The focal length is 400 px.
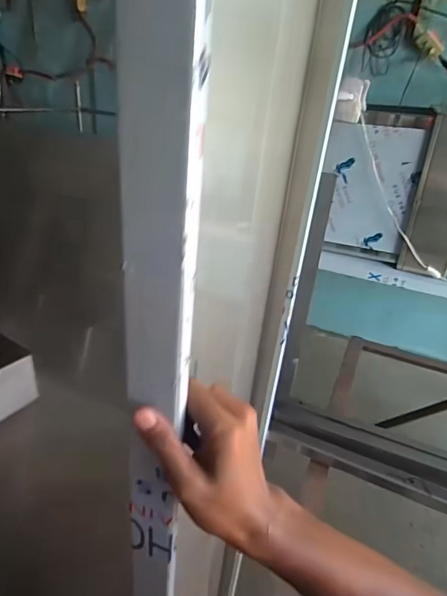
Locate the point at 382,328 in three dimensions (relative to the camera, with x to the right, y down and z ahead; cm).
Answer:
(88.5, 16.5, 218.2)

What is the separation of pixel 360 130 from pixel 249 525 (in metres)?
1.353

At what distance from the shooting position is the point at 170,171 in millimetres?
196

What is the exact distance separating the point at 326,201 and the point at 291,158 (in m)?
0.785

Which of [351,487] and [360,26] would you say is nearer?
[351,487]

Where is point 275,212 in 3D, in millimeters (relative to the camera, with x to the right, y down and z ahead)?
(79, -129, 595)

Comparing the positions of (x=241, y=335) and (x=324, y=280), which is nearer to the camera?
(x=241, y=335)

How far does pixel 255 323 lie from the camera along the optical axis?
683 mm

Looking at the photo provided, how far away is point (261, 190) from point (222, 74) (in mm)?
161

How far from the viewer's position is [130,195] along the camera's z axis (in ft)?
0.687

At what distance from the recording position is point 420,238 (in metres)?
1.380

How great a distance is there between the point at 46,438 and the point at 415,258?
5.231ft

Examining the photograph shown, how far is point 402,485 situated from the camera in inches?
28.74

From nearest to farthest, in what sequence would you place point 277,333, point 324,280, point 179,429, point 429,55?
point 179,429 → point 277,333 → point 429,55 → point 324,280

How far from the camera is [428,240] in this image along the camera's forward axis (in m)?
1.371

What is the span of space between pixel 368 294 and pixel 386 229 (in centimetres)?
79.9

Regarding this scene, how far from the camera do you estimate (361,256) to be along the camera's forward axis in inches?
60.07

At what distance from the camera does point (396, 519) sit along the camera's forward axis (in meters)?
1.484

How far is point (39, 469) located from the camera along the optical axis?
1.574m

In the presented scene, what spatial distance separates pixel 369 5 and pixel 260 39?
1.828 metres

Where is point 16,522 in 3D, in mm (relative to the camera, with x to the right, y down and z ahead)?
(-752, 819, 1493)

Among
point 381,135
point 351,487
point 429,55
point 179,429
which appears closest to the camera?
point 179,429

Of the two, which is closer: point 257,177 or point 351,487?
point 257,177
